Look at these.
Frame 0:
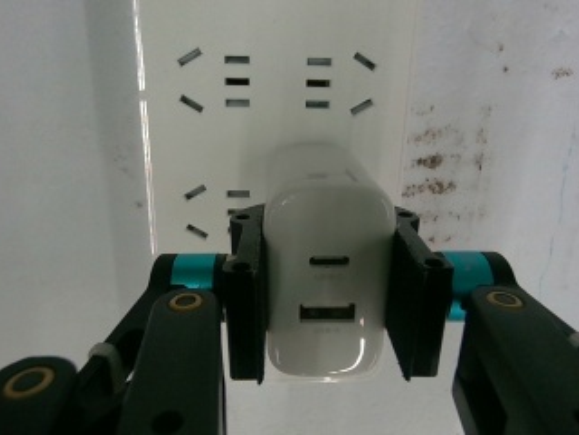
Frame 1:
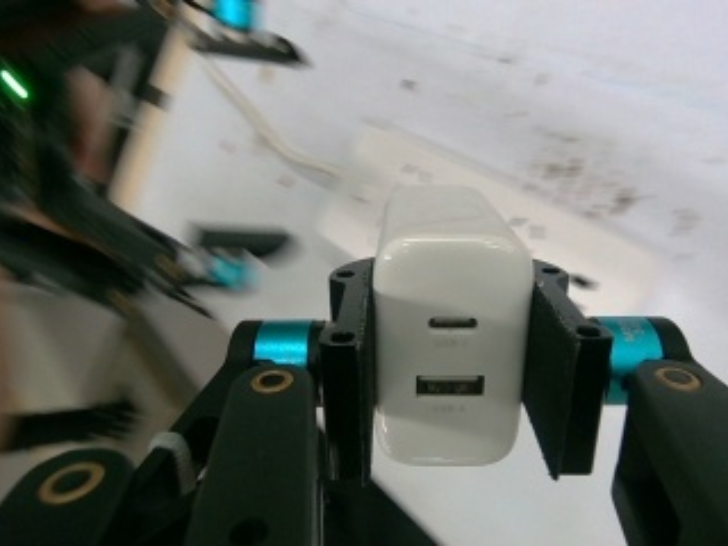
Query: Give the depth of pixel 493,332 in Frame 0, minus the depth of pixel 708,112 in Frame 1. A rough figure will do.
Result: -18 centimeters
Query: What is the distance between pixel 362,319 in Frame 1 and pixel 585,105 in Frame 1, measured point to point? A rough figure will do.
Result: 26 centimeters
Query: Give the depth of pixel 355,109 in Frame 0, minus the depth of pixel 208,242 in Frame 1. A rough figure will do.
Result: -6 centimeters
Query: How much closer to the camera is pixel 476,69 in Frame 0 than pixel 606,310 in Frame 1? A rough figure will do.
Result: 9 centimeters
